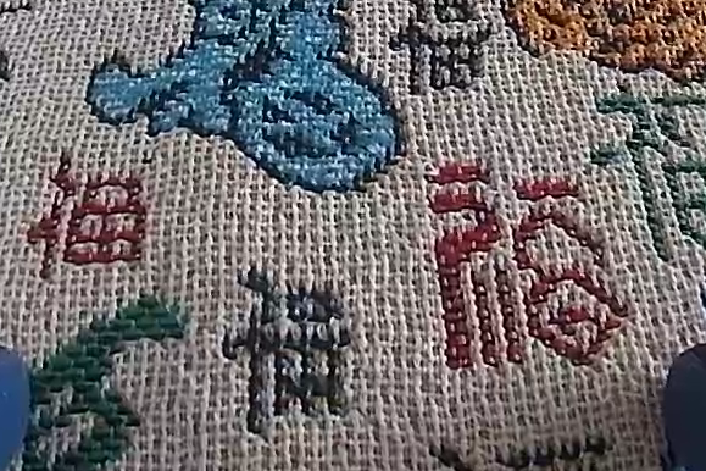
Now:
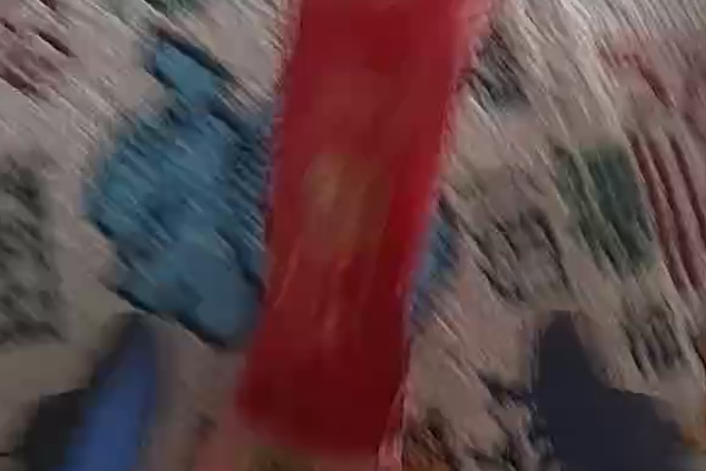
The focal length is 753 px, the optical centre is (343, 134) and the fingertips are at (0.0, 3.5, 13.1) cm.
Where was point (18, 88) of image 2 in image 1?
[559, 352]
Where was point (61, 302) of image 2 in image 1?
out of view
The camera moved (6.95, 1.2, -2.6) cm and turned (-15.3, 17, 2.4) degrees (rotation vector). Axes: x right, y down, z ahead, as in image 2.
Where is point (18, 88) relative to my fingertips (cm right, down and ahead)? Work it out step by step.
In image 1: (559, 352)
Lens distortion: too large to triangulate
Depth ≈ 15.0 cm
Right of the camera ≈ -6.9 cm
Down from the camera ≈ -1.0 cm
Offset = (right, down, depth) - fingertips = (-6.9, -1.0, 15.0) - (0.0, 3.5, 13.1) = (-6.9, -4.5, 1.9) cm
Between the fingers? no
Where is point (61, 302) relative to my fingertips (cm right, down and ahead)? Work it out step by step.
In image 1: out of view, so can't triangulate
Depth ≈ 13.7 cm
Right of the camera ≈ -5.5 cm
Down from the camera ≈ 3.3 cm
Offset = (right, down, depth) - fingertips = (-5.5, 3.3, 13.7) - (0.0, 3.5, 13.1) = (-5.5, -0.2, 0.6) cm
Between the fingers? no
